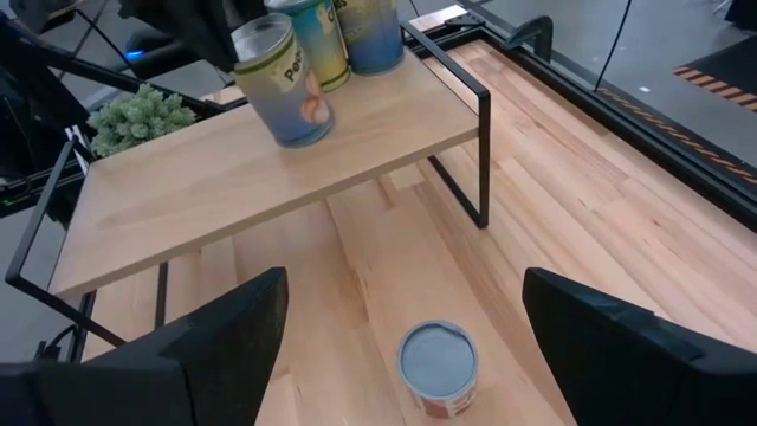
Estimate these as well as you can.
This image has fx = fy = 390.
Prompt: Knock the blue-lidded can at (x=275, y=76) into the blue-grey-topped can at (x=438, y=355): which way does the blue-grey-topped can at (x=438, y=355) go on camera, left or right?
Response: right

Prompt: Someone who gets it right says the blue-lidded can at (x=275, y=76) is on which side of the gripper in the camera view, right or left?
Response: left

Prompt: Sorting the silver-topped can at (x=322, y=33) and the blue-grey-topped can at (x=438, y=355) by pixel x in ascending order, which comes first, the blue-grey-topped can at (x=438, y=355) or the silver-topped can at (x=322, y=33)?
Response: the silver-topped can

